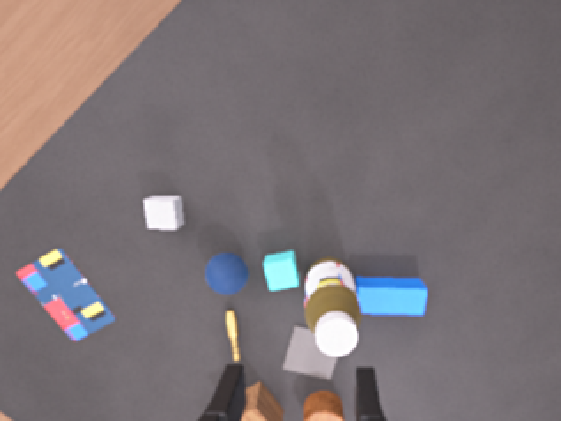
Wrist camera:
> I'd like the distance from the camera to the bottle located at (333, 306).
295 mm
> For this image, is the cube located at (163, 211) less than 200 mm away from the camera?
No
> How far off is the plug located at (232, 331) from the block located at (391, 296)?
166 mm
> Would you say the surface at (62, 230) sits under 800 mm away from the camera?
Yes
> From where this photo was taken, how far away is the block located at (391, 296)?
368 mm
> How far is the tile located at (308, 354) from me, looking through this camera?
413 mm
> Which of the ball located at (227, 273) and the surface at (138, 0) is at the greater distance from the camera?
The surface at (138, 0)
